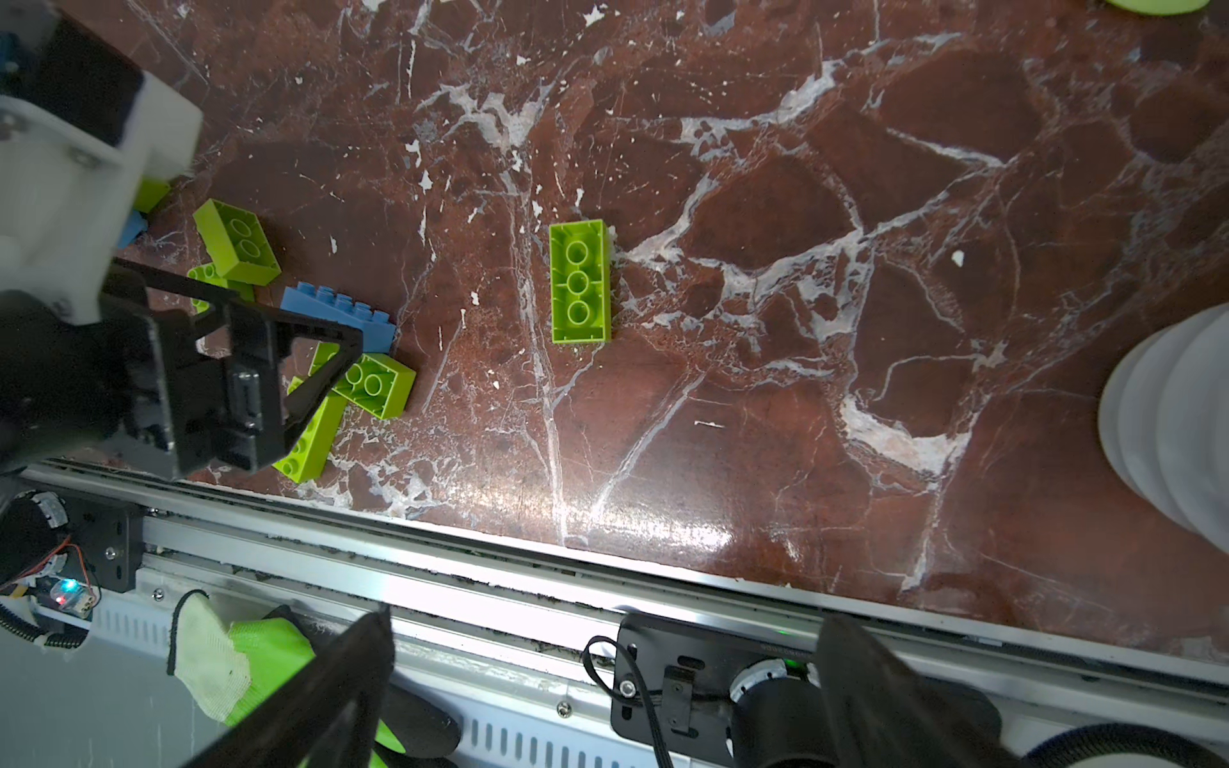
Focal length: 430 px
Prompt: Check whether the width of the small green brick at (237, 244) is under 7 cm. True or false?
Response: True.

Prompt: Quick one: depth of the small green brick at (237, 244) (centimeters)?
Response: Close to 30.2 cm.

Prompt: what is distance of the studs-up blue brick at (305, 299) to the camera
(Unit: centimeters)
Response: 28.0 cm, roughly.

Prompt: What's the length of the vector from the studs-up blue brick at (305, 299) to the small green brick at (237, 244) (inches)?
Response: Roughly 3.1 in in a straight line.

